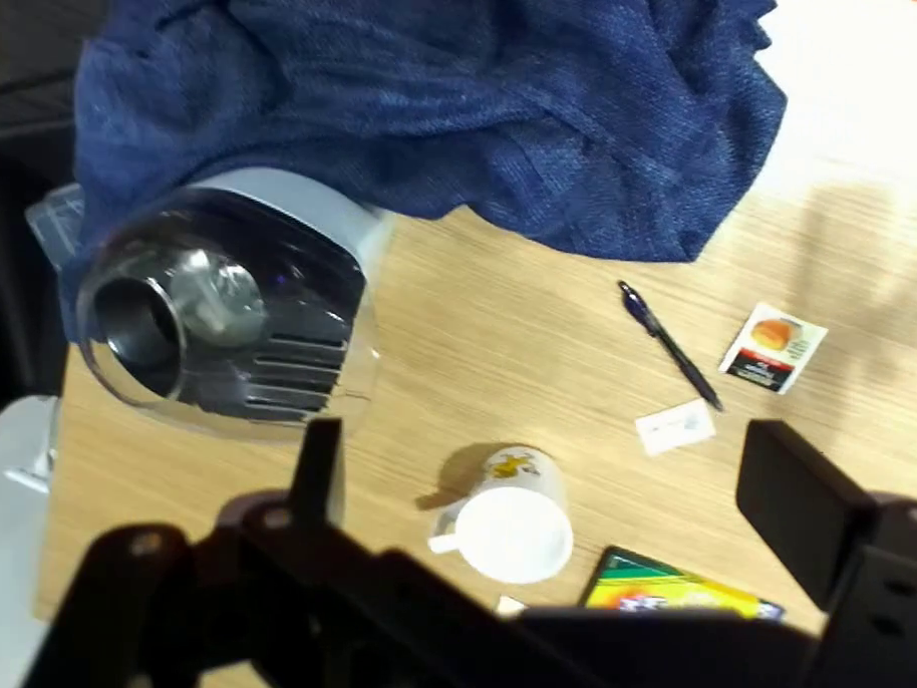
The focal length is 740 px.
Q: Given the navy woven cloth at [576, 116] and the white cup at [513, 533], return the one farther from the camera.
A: the white cup
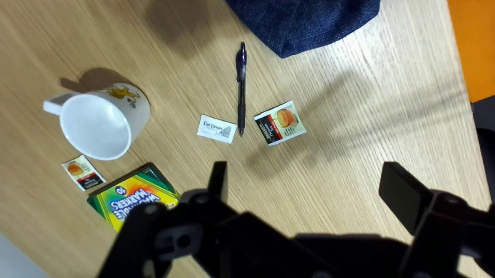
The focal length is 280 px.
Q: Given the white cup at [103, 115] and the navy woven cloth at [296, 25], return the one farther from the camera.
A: the white cup
